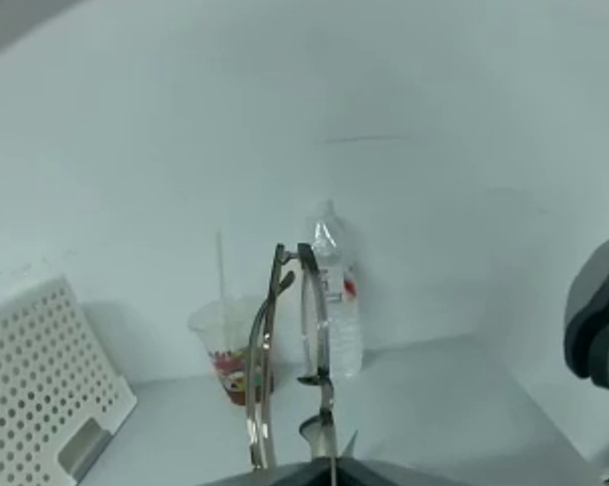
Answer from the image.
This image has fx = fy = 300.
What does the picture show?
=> A pair of glasses is seen upright in front of a clear plastic bottle and a plastic cup with a straw, against a pale wall, with a perforated white object to the left.
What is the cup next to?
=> The clear plastic bottle
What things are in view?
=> Glasses, a clear plastic bottle, a plastic cup with a straw, a white perforated object and a dark object at the right edge.
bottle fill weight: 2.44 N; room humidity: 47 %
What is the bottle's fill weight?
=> The bottle's fill weight is 2.44 N.
If I drew a straight line from the drink cup at (222,366) to the spot at (187,97), how long would it be in inches? Tell me briefly.
=> Close to 13.0 inches.
What's the z-distance of the drink cup at (222,366) from the camera in inches? Tell me briefly.
=> About 13.2 inches.
